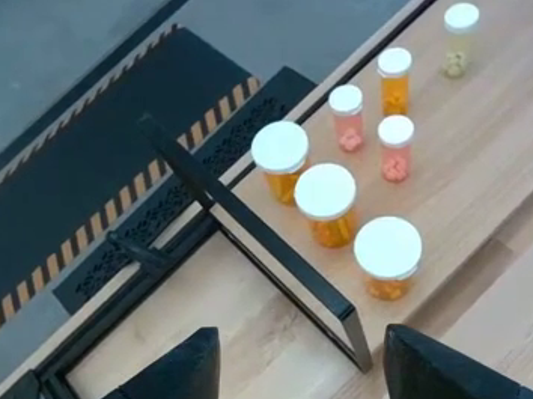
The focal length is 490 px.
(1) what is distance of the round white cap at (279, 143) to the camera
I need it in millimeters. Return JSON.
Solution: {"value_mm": 383}
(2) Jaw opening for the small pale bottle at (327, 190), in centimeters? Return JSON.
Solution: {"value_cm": 3.9}
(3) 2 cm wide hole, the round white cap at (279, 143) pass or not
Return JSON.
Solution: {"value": false}
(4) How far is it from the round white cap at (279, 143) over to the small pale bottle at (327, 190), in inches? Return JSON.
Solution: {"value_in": 2.3}
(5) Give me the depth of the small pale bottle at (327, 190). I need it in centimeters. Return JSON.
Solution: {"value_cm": 35.9}
